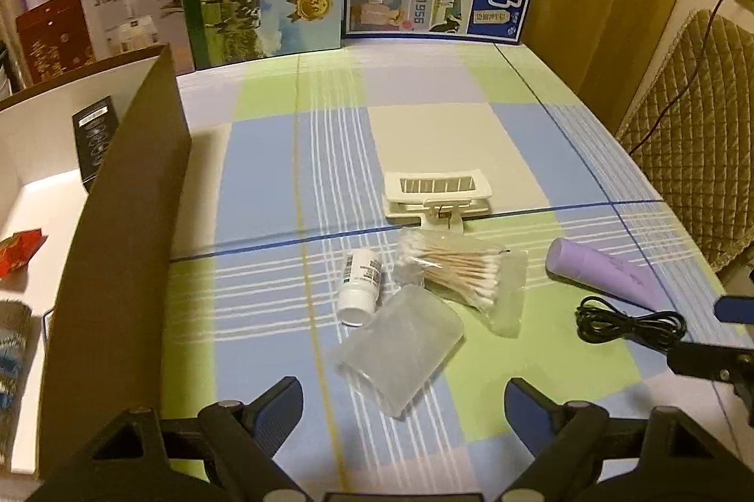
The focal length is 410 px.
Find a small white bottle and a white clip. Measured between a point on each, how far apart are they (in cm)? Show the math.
Small white bottle: pixel (360, 286), depth ≈ 26.0 cm
White clip: pixel (438, 194), depth ≈ 30.9 cm
Difference across the image ≈ 9.0 cm
Depth difference = 30.9 − 26.0 = 4.9 cm
Straight-line distance = √(difference across the image² + depth difference²) = √(9.0² + 4.9²) = 10.2 cm
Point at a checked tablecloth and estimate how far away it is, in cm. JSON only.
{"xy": [430, 120], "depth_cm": 40.8}
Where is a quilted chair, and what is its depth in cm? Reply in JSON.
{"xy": [730, 130], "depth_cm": 55.8}
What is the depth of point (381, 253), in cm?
30.6
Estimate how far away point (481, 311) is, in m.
0.28
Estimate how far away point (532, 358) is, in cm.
26.8
